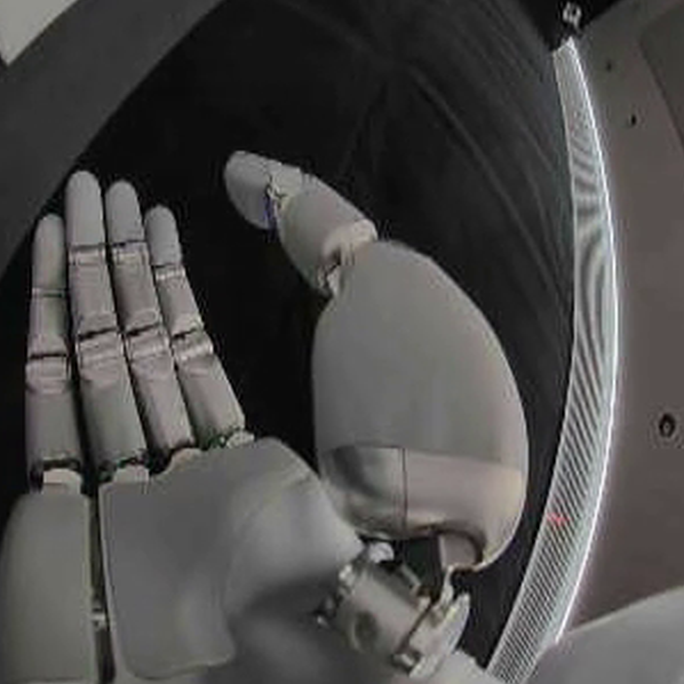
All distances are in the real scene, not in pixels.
What is the Euclidean distance between pixel [463, 21] and pixel [458, 35]? Round it. Answer in a sentence.
=> The 3D distance between pixel [463, 21] and pixel [458, 35] comes to 0.14 metres.
camera to pixel [401, 62] longer than camera to pixel [520, 300]?
=> no
depth of pixel [463, 175]
Round it. Answer in a sentence.
=> The distance between the camera and pixel [463, 175] comes out to 0.84 metres.
Estimate the camera's range to pixel [463, 21]. Round it. Answer in a sentence.
=> Pixel [463, 21] is at a depth of 1.00 metres.
Please give distance of pixel [261, 51] from pixel [83, 51]. Round it. Answer in a sentence.
=> The direct distance between pixel [261, 51] and pixel [83, 51] works out to 0.56 metres.
Which one is deeper in the image, pixel [83, 51] or pixel [458, 35]? Answer in a sentence.
=> Between pixel [458, 35] and pixel [83, 51], the one lying at greater depth is pixel [458, 35].
